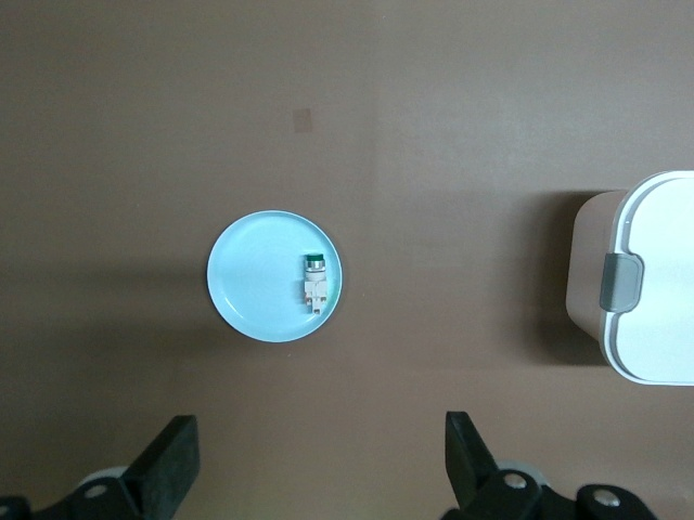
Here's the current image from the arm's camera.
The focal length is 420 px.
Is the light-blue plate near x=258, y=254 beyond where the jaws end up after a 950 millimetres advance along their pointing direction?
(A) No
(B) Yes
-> A
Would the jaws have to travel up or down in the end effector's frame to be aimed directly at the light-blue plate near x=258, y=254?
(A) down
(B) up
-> B
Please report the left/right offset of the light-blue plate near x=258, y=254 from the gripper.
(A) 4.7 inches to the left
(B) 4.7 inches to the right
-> A
